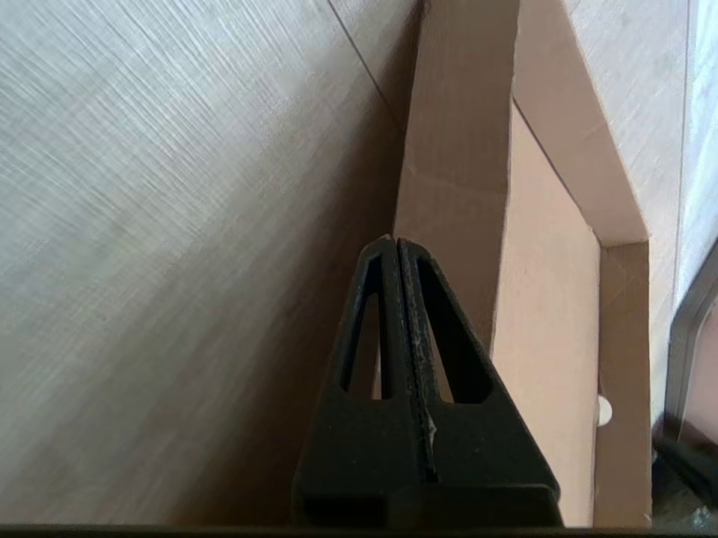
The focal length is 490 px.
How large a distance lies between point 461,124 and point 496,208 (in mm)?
35

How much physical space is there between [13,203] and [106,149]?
0.082 ft

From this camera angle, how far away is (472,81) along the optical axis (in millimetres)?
166

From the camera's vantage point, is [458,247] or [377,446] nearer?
[377,446]

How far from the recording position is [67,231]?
0.12 metres

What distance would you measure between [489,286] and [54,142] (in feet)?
0.38

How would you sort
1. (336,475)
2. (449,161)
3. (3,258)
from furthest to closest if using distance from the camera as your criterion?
(449,161) > (3,258) > (336,475)

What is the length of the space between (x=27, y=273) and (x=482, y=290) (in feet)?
0.38

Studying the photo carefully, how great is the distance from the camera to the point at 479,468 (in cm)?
7.2

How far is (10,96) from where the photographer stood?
0.11 metres

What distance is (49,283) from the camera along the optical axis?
0.12m

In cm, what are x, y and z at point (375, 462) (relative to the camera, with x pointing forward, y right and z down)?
(7.1, 0.2, 2.8)

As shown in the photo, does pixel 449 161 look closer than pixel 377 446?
No

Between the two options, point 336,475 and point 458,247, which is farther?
point 458,247

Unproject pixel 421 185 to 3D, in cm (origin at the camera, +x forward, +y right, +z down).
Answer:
(16.1, 2.0, -2.7)

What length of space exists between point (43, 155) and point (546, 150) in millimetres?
261

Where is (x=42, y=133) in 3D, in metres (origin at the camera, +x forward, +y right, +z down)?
(0.112, -0.074, -0.032)

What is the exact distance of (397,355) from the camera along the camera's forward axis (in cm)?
9.0

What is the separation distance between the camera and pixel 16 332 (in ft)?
0.39

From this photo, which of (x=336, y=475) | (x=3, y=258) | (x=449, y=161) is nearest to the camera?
(x=336, y=475)

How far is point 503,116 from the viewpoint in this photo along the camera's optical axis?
156 mm

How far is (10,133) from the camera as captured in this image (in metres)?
0.11

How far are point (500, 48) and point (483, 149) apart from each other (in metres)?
0.04
